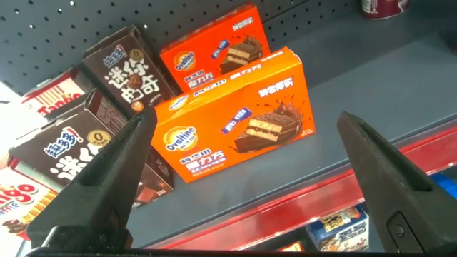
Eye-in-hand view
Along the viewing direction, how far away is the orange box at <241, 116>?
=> 24.7cm
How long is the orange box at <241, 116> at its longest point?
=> 17.1cm
